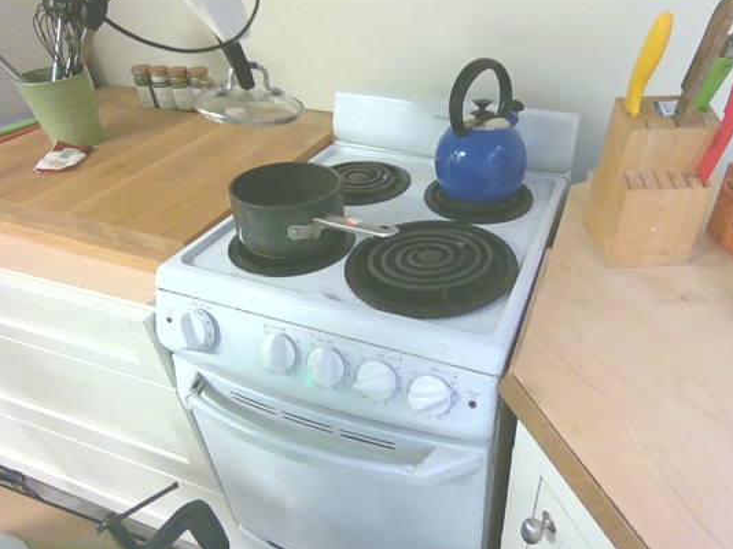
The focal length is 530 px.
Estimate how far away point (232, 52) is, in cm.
70.7
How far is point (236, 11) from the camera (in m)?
0.608
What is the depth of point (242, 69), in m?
0.729
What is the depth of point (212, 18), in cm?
60.0
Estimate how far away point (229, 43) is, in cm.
69.6
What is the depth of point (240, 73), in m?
0.732
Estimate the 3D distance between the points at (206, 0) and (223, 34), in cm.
3.8
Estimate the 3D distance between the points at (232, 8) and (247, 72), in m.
0.137
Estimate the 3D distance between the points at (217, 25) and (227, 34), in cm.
1.4
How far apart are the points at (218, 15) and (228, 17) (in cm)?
1.0
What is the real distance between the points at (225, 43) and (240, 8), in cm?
9.8
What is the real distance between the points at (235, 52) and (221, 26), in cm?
10.4
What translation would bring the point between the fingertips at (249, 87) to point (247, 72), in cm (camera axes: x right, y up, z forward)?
0.6, 1.4, -2.3
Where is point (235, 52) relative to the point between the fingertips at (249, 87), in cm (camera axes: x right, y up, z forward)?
-0.1, 3.0, -5.1
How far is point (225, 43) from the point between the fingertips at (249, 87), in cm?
7.6
